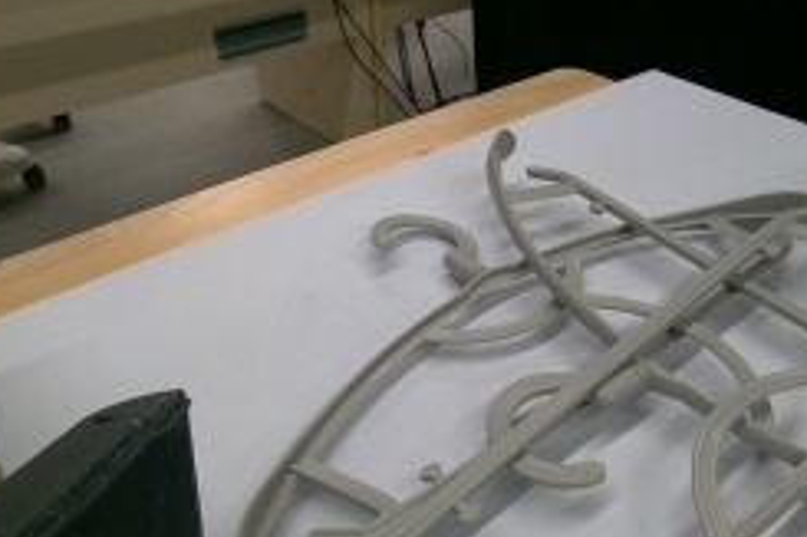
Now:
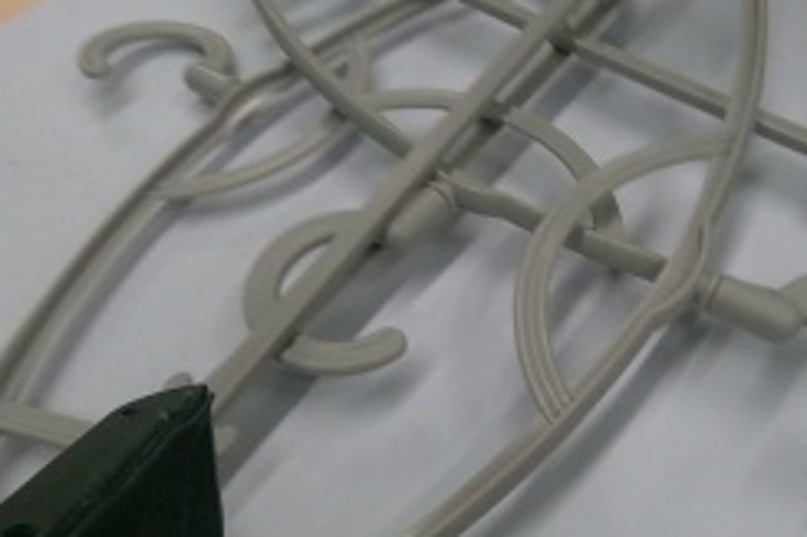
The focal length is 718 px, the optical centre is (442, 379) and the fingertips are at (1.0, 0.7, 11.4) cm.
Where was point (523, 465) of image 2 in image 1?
out of view
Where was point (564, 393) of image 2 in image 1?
[728, 530]
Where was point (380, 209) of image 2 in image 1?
[594, 377]
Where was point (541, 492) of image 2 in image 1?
out of view
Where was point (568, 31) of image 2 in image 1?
[737, 275]
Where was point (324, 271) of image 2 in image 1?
[552, 413]
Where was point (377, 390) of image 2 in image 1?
[573, 505]
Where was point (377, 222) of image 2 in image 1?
[591, 385]
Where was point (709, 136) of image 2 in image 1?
out of view
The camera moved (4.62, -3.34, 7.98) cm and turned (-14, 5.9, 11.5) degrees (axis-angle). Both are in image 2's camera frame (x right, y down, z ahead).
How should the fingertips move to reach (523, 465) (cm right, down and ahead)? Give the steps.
Same point in image 1: out of view, so can't triangulate
Estimated depth ≈ 19.2 cm
Right of the camera = (x - centre x) * depth / focal length = (523 - 442) * 19.2 / 718 = 2.2 cm
Down from the camera = (y - centre y) * depth / focal length = (465 - 379) * 19.2 / 718 = 2.3 cm
Offset = (right, down, depth) - fingertips = (2.2, 2.3, 19.2) - (1.0, 0.7, 11.4) = (1.2, 1.6, 7.8) cm
Would closing now pinch that exact spot? no
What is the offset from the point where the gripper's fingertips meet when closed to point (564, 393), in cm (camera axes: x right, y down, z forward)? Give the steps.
Same point in image 1: (728, 530)
Lens distortion: small
With the camera's turn undone = (728, 530) rotated by (14, -5.9, -11.5) degrees = (649, 301)
Disparity in y = 301 - 393 = -92 px
Pixels from centre = 301 - 379 = -78 px
Depth = (focal length * move down - pixels from centre * move ahead) / disparity = (718 * (-3.34) - (-78) * 7.98) / (-92) = (-2398.12 - (-622.44)) / (-92) = -1775.68 / (-92) = 19.3 cm
Right of the camera = (x - centre x) * depth / focal length = (564 - 442) * 19.3 / 718 = 3.3 cm
Down from the camera = (y - centre y) * depth / focal length = (393 - 379) * 19.3 / 718 = 0.4 cm
Offset = (right, down, depth) - fingertips = (3.3, 0.4, 19.3) - (1.0, 0.7, 11.4) = (2.3, -0.3, 7.9) cm
Would closing now pinch that exact spot? no
